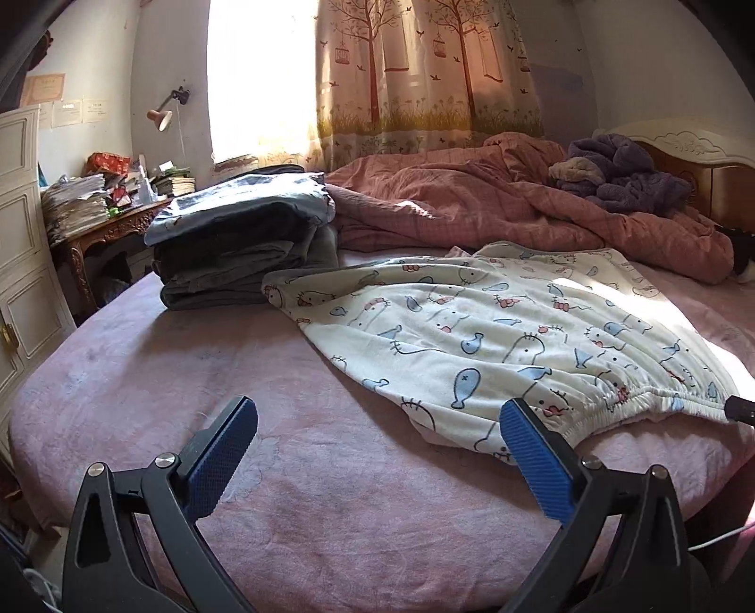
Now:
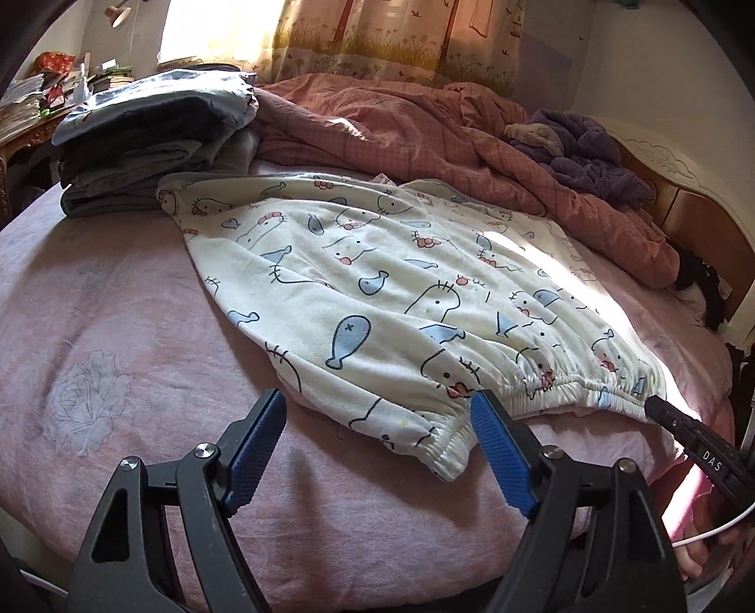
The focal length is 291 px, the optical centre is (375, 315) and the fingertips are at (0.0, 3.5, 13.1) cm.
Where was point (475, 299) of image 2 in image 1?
[556, 342]
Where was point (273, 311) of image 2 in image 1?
[401, 376]
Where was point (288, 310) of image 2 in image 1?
[413, 373]
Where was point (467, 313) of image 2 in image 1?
[551, 355]
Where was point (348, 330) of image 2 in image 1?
[464, 380]
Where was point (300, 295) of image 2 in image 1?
[421, 361]
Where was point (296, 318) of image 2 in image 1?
[421, 378]
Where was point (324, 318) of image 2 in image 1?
[445, 375]
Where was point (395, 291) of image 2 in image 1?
[492, 347]
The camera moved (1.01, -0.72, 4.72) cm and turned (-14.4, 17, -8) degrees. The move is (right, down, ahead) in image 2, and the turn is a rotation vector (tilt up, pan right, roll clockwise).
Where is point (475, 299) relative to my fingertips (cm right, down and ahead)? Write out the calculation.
In image 1: (556, 342)
Lens distortion: too large to triangulate
Estimated depth ≈ 20.4 cm
Right of the camera ≈ 7.3 cm
Down from the camera ≈ -1.2 cm
From the fingertips = (right, down, depth) − fingertips = (7.3, -1.2, 20.4) − (0.0, 3.5, 13.1) = (7.3, -4.7, 7.3) cm
If I closed now, would that point be between the fingertips? no
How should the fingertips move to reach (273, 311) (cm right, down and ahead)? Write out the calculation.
In image 1: (401, 376)
Lens distortion: too large to triangulate
Estimated depth ≈ 15.7 cm
Right of the camera ≈ -5.8 cm
Down from the camera ≈ -0.2 cm
From the fingertips = (right, down, depth) − fingertips = (-5.8, -0.2, 15.7) − (0.0, 3.5, 13.1) = (-5.8, -3.7, 2.6) cm
If I closed now, would that point be between the fingertips? no
